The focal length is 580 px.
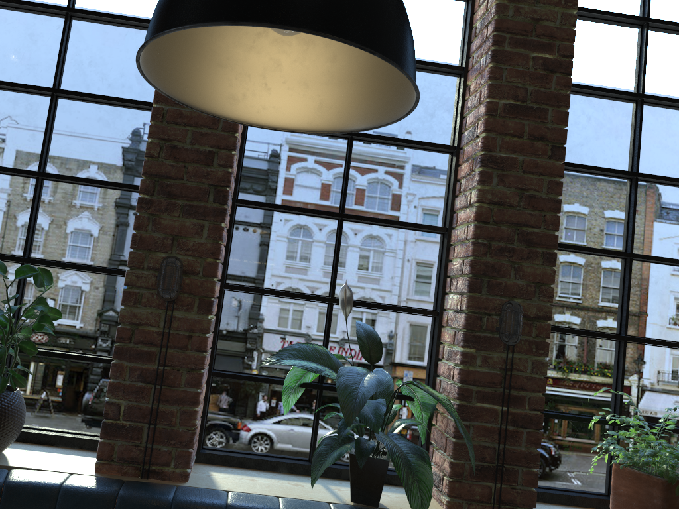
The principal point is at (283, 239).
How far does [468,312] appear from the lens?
210 cm

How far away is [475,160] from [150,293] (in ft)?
4.24

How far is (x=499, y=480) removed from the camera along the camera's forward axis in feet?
6.68

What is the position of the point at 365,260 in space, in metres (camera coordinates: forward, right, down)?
(2.38, 0.33, 0.09)

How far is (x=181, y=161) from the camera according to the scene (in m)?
2.08

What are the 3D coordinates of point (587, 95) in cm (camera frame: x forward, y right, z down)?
(250, 130, -62)

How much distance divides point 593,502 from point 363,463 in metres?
1.11

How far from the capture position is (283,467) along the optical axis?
224 centimetres

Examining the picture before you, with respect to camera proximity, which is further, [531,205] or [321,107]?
[531,205]

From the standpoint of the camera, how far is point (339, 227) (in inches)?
92.7

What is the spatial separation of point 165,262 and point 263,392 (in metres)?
0.69

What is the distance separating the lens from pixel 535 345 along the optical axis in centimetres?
209

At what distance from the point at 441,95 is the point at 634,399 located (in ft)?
4.86

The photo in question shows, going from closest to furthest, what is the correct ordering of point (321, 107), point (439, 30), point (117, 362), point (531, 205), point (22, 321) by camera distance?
point (321, 107)
point (117, 362)
point (531, 205)
point (22, 321)
point (439, 30)

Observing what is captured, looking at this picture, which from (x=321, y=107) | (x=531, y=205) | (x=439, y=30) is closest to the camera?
(x=321, y=107)

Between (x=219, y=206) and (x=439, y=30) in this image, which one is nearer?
(x=219, y=206)

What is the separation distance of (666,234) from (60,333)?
2.52 m

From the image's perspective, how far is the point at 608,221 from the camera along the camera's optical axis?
2.46 metres

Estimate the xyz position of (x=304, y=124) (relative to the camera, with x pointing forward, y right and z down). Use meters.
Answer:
(1.36, 0.05, -0.27)

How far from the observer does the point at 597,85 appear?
2510 mm

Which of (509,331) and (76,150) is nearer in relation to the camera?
(509,331)

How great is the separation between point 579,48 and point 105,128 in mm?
2039

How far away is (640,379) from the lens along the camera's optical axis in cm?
240
